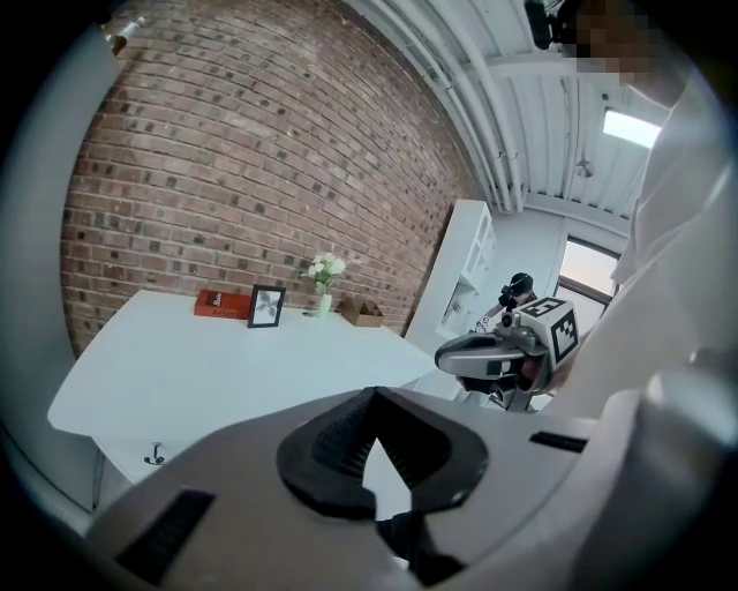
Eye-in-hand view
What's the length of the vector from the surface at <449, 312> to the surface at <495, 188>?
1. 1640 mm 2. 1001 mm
1.
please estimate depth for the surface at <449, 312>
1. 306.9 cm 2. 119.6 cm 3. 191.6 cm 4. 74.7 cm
3.
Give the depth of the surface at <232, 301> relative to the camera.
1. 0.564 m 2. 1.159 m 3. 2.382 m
1.
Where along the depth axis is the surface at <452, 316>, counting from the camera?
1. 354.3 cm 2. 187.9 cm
2.
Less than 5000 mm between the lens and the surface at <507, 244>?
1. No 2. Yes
2.
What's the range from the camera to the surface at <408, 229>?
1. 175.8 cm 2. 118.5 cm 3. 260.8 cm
2.
